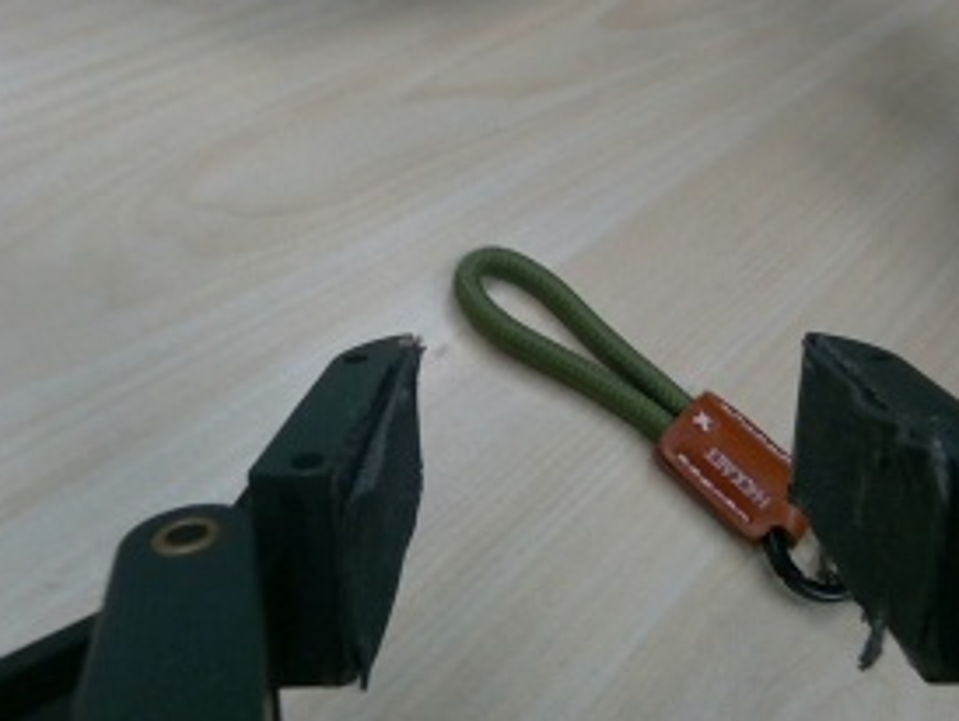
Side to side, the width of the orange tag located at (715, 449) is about 22mm.
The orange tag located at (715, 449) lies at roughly 180mm from the camera.
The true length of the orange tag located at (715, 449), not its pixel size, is 40mm.
